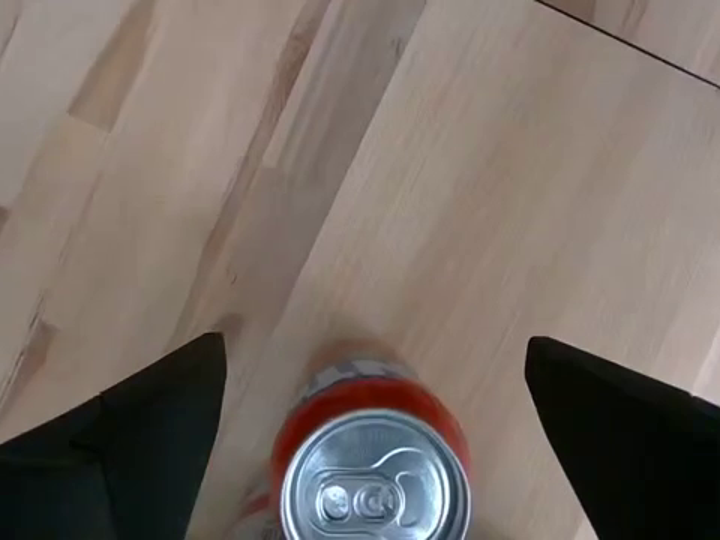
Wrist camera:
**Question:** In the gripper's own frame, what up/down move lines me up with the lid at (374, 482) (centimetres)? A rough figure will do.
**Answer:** 5 cm down

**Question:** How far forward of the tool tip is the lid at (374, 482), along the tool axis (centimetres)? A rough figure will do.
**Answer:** about 1 cm

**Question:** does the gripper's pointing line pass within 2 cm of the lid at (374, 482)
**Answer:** no

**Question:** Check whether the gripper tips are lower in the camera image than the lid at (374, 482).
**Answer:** no

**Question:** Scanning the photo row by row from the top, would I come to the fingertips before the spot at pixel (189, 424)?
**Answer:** yes

